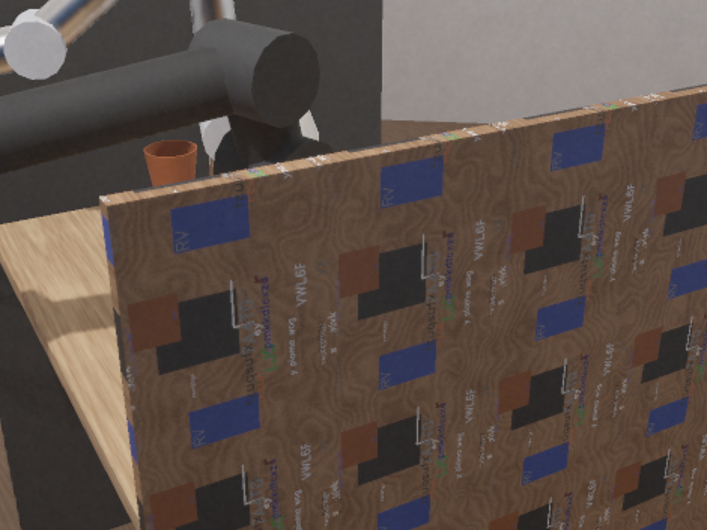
1. please estimate depth for the cup at (170, 166)
Tell me briefly.
From where the picture was taken, the cup at (170, 166) is about 154cm away.
2. please estimate depth for the spot at pixel (265, 146)
Tell me briefly.
From where the picture was taken, the spot at pixel (265, 146) is about 111cm away.
3. please estimate depth for the spot at pixel (477, 137)
Tell me briefly.
From where the picture was taken, the spot at pixel (477, 137) is about 84cm away.
4. please estimate depth for the spot at pixel (97, 94)
Tell me briefly.
From where the picture was taken, the spot at pixel (97, 94) is about 103cm away.
5. please estimate depth for the spot at pixel (9, 35)
Tell me briefly.
From where the picture was taken, the spot at pixel (9, 35) is about 130cm away.
